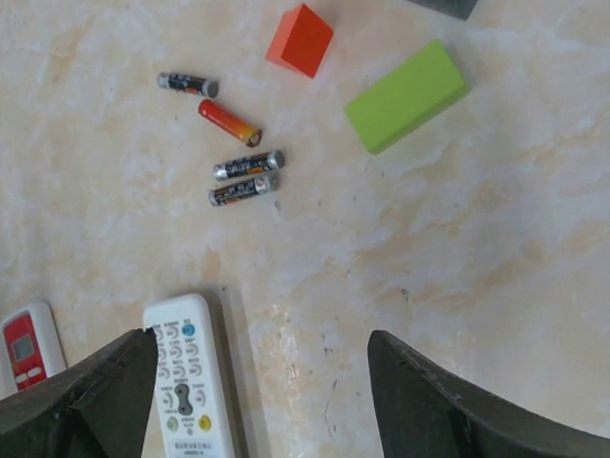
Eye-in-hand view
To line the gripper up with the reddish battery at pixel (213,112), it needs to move 2.9 cm left.
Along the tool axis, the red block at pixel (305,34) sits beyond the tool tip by 15.4 cm.
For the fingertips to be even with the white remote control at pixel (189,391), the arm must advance 4.6 cm.
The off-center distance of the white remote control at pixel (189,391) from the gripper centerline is 4.2 cm left.
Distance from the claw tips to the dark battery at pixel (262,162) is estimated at 13.7 cm.
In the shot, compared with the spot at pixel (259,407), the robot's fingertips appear higher.
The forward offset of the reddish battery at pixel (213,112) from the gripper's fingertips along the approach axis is 16.6 cm.
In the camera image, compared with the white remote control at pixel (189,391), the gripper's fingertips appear higher.
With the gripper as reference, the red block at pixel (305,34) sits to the right.
